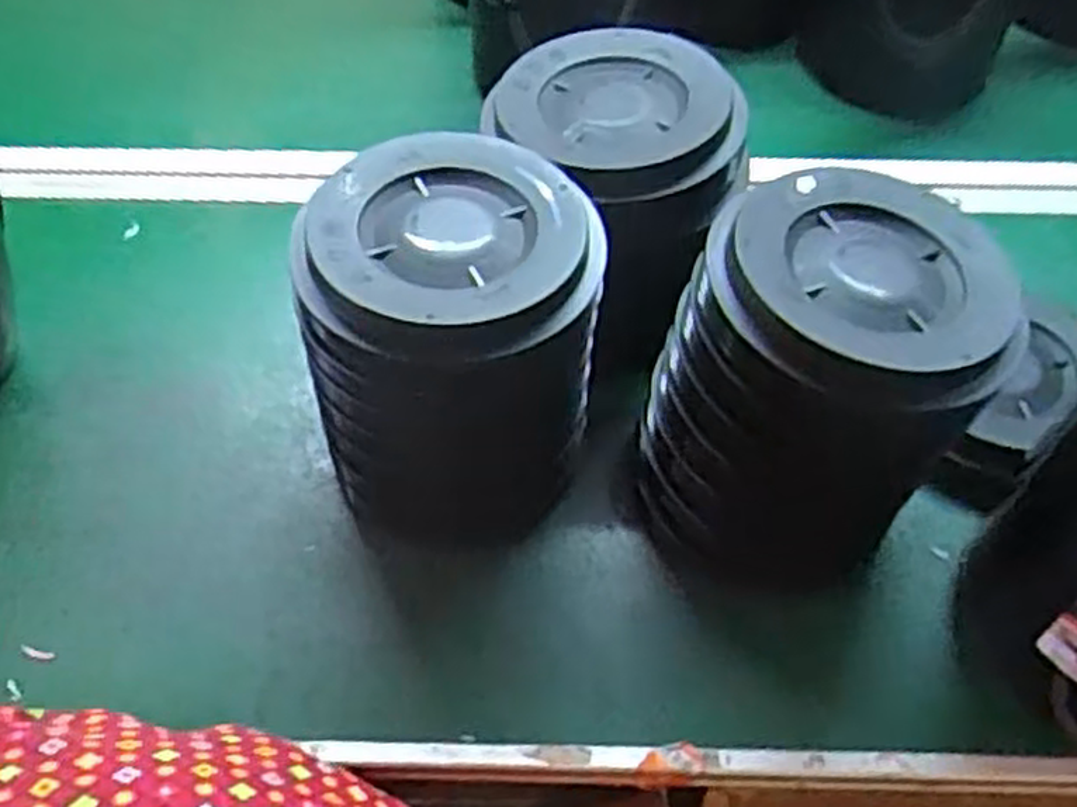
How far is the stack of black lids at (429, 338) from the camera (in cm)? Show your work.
Edges: (448, 131), (448, 546)
True size ≈ 18.4 cm
Size in pixels = 546 - 131 = 415 px
Focal length ≈ 1010 px
Distance = focal length · true size / size in pixels = 1010 · 18.4 / 415 = 44.8 cm
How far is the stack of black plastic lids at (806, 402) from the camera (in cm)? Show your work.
Edges: (908, 182), (735, 578)
True size ≈ 18.6 cm
Size in pixels = √((908 - 735)² + (578 - 182)²) = 432 px
Distance = focal length · true size / size in pixels = 1010 · 18.6 / 432 = 43.5 cm
